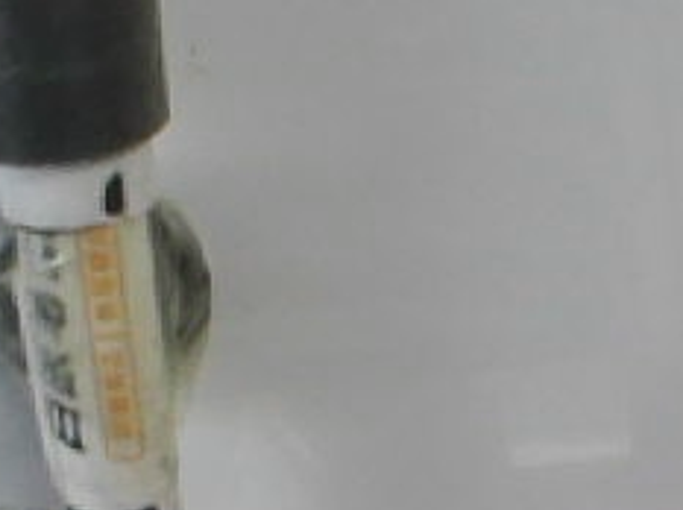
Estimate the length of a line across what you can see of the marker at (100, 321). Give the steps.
Physical size ≈ 2.7 cm
Edges: (3, 338), (208, 303)
Apparent size = √((208 − 3)² + (338 − 303)²) = 208 px
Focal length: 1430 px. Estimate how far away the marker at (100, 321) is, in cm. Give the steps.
Distance from the camera = focal length × physical size / apparent size = 1430 × 2.7 / 208 = 18.6 cm
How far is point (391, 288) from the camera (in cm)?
20.5
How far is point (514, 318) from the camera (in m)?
0.209
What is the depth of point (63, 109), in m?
0.155
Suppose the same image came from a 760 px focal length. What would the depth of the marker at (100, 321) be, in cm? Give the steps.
Distance from the camera = focal length × physical size / apparent size = 760 × 2.7 / 208 = 9.9 cm
